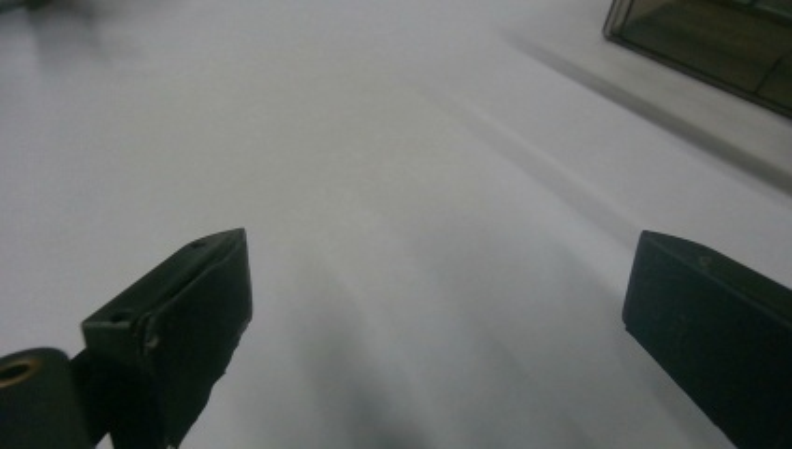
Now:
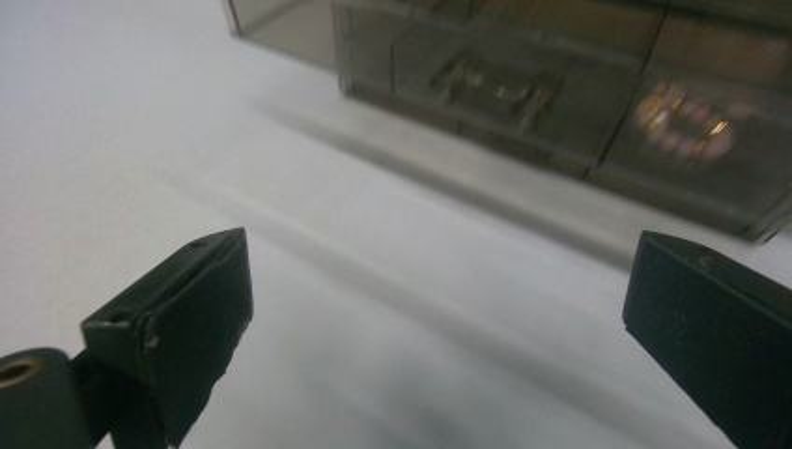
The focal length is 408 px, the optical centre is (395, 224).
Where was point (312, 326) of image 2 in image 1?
[557, 255]
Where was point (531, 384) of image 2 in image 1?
out of view
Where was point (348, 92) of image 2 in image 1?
[612, 34]
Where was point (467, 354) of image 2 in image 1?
hidden
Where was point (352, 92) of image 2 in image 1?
[617, 35]
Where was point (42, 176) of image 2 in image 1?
[320, 72]
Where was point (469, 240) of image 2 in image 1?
[755, 216]
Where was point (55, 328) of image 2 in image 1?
[327, 194]
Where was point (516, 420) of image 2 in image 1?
out of view
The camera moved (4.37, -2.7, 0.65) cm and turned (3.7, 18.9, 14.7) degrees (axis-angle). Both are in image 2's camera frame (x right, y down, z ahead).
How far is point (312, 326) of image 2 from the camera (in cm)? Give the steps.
In image 1: (557, 255)
Lens distortion: small
With the camera's turn undone = (557, 255) rotated by (-3.7, -18.9, -14.7) degrees = (422, 256)
Shift in x = 422 - 312 = 110 px
Pixels from centre = 422 - 395 = 27 px
Depth = (focal length * move right - pixels from centre * move ahead) / shift = (408 * 4.37 - 27 * 0.65) / 110 = (1782.96 - 17.55) / 110 = 1765.41 / 110 = 16.0 cm
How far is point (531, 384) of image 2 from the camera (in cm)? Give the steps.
In image 1: out of view, so can't triangulate
Depth ≈ 14.5 cm
